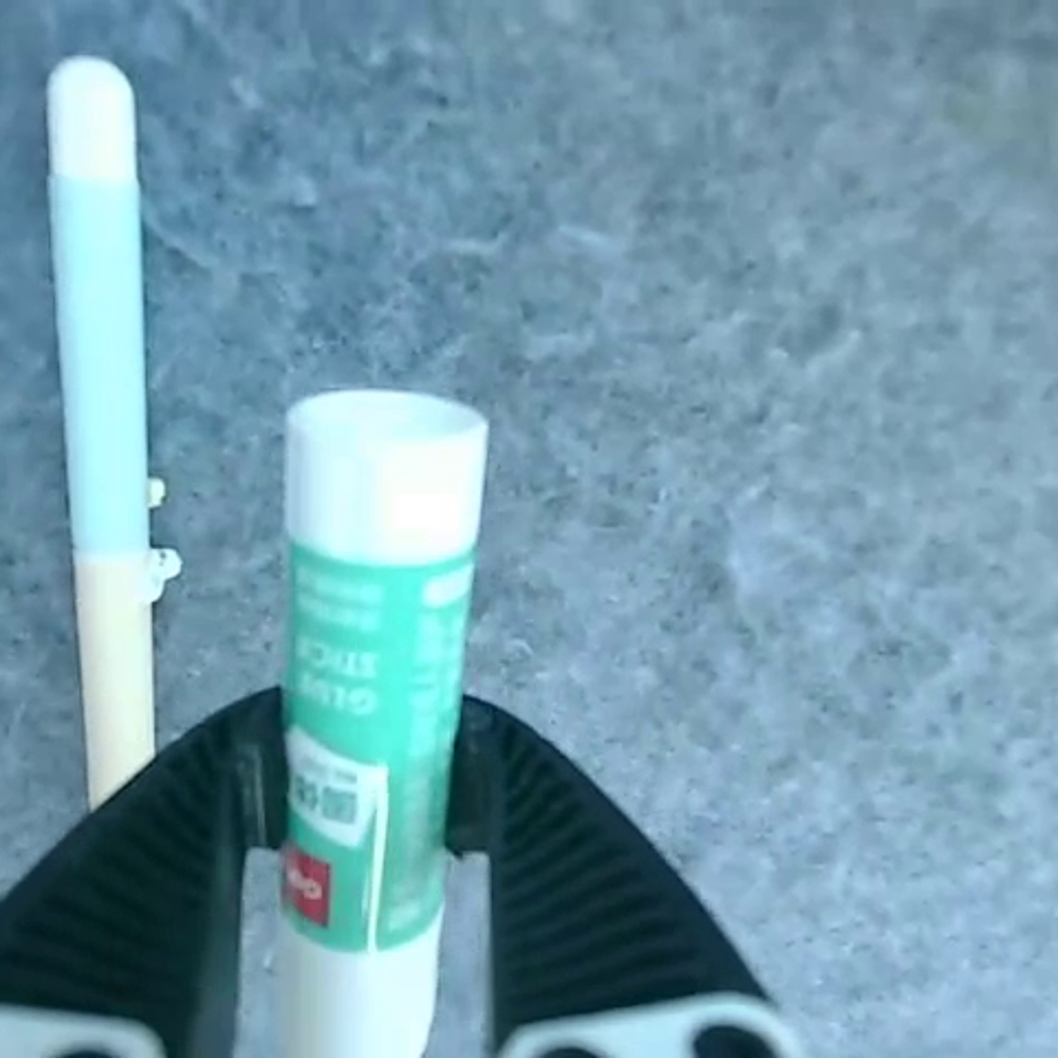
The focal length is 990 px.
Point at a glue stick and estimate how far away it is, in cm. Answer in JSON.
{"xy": [375, 640], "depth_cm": 11.0}
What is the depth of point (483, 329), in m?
0.15
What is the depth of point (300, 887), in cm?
12.2
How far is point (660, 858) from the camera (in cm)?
9.6
